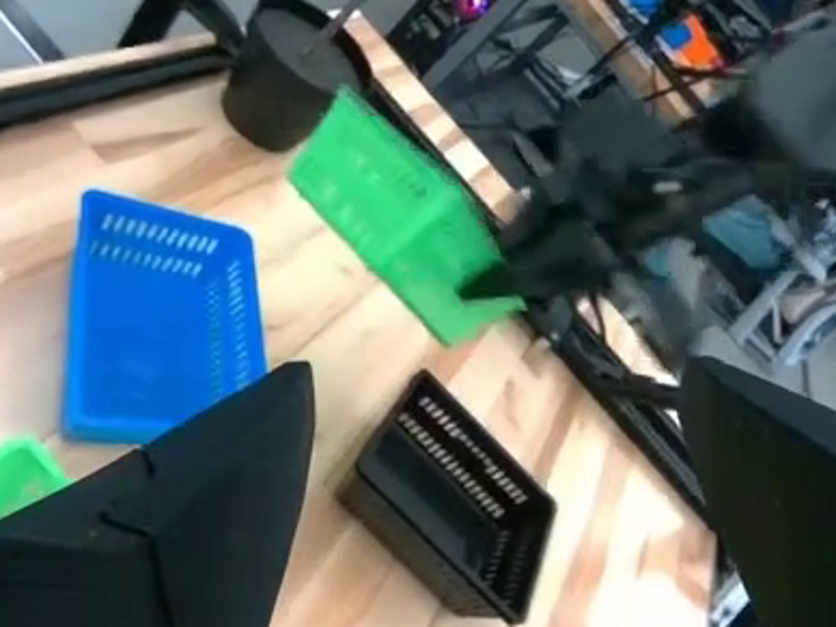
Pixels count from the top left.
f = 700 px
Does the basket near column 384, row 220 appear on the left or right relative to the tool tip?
Left, as far as I can tell.

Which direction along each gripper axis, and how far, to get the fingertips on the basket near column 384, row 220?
Move the gripper 38 millimetres left, 52 millimetres down and 280 millimetres forward.

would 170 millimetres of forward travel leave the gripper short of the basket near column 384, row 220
yes

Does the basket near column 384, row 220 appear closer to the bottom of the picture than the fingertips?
No.

